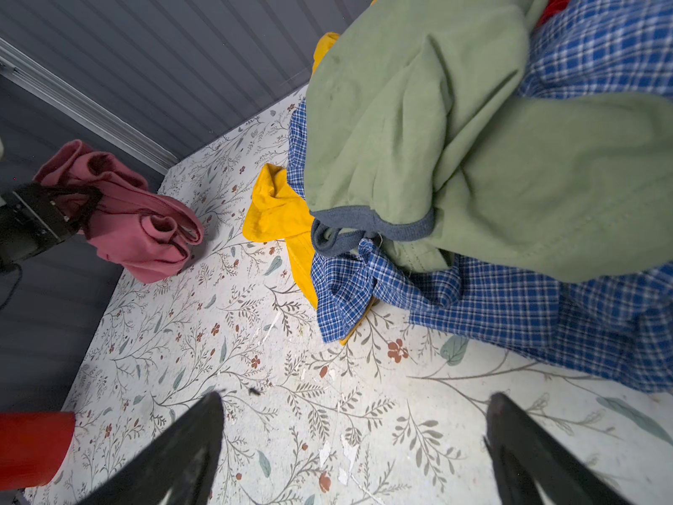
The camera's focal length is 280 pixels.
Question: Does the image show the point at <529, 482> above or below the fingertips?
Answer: below

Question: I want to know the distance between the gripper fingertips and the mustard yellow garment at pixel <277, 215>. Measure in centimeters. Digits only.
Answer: 32.9

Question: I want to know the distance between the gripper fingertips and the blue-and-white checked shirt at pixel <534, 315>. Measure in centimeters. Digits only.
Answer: 11.6

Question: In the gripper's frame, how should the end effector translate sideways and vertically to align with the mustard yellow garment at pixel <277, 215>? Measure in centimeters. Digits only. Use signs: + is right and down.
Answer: -10.5, 5.3

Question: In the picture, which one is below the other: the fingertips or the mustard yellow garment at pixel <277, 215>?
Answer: the fingertips

